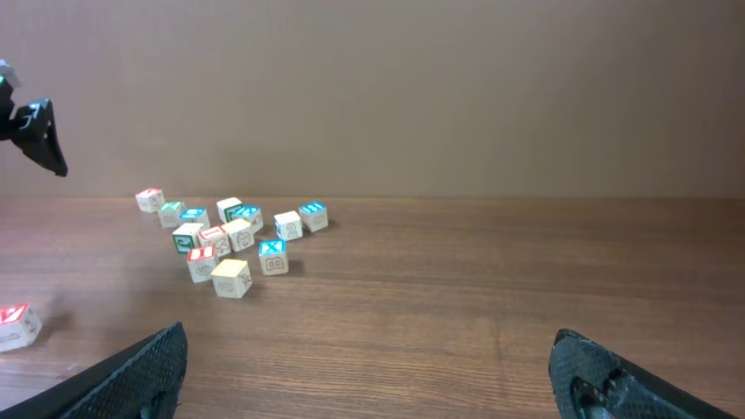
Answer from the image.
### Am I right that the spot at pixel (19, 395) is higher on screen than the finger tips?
No.

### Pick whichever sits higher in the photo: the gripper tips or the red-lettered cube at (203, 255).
The red-lettered cube at (203, 255).

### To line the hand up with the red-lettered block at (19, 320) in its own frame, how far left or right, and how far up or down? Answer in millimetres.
327 mm to the left; 169 mm down.

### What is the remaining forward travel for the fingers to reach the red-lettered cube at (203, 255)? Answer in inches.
12.0 in.

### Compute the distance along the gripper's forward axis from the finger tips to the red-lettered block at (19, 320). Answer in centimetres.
20.0 cm.

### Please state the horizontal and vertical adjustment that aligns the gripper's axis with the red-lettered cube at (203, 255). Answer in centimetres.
19.6 cm to the left; 16.1 cm down.

